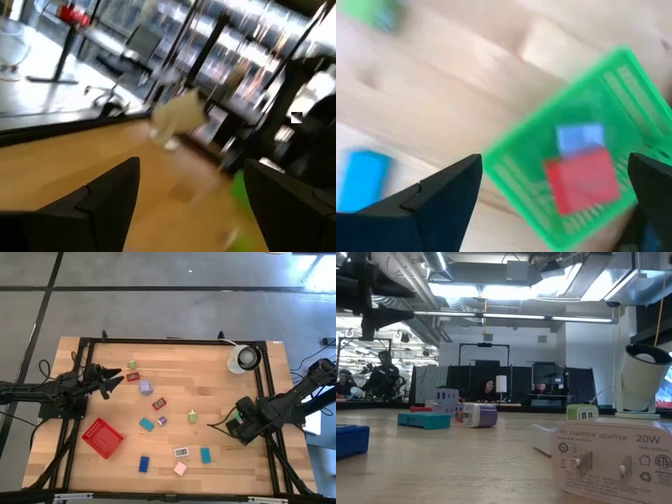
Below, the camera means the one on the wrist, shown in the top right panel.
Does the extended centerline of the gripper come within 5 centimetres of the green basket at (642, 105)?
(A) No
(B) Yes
(A) No

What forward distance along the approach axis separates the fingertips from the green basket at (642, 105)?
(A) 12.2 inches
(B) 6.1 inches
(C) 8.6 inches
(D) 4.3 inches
(D) 4.3 inches

